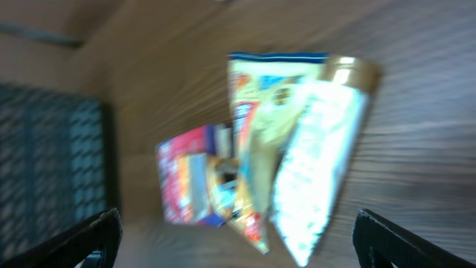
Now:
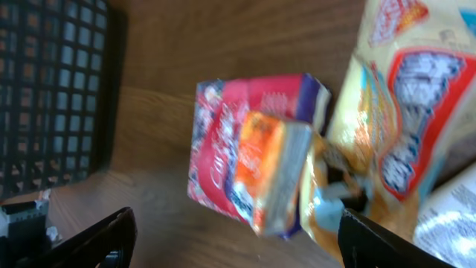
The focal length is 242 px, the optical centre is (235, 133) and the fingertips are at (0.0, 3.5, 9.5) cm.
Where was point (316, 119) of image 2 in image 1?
[221, 148]
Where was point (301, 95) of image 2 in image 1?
[207, 136]
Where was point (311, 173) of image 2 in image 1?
[214, 179]
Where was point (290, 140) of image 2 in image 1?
[192, 164]
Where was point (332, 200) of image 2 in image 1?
[227, 189]
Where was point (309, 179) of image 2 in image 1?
[214, 183]
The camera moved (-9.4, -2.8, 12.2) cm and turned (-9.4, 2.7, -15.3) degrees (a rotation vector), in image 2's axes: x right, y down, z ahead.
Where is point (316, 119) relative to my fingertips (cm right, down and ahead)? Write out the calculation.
Match in image 1: (221, 148)
Lens distortion: small
Corrected for the turn = (221, 148) rotated by (9.4, -2.7, 15.3) degrees = (211, 103)
Shift in x = 211 - 316 = -105 px
Pixels from centre = 211 - 235 = -24 px
Depth = (focal length * move right - pixels from centre * move ahead) / shift = (242 * (-9.4) - (-24) * 12.2) / (-105) = (-2274.8 - (-292.8)) / (-105) = -1982 / (-105) = 18.9 cm
Right of the camera = (x - centre x) * depth / focal length = (316 - 235) * 18.9 / 242 = 6.3 cm
Down from the camera = (y - centre y) * depth / focal length = (119 - 133) * 18.9 / 242 = -1.1 cm
From the fingertips = (right, down, depth) - fingertips = (6.3, -1.1, 18.9) - (0.0, 3.5, 9.5) = (6.3, -4.6, 9.4) cm
Would closing now pinch that exact spot? no
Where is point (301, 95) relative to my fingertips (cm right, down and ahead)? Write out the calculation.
Match in image 1: (207, 136)
Lens distortion: small
Corrected for the turn = (207, 136) rotated by (9.4, -2.7, 15.3) degrees = (201, 87)
Shift in x = 201 - 301 = -100 px
Pixels from centre = 201 - 235 = -34 px
Depth = (focal length * move right - pixels from centre * move ahead) / shift = (242 * (-9.4) - (-34) * 12.2) / (-100) = (-2274.8 - (-414.8)) / (-100) = -1860 / (-100) = 18.6 cm
Right of the camera = (x - centre x) * depth / focal length = (301 - 235) * 18.6 / 242 = 5.1 cm
Down from the camera = (y - centre y) * depth / focal length = (95 - 133) * 18.6 / 242 = -2.9 cm
From the fingertips = (right, down, depth) - fingertips = (5.1, -2.9, 18.6) - (0.0, 3.5, 9.5) = (5.1, -6.4, 9.1) cm
Would closing now pinch that exact spot? no
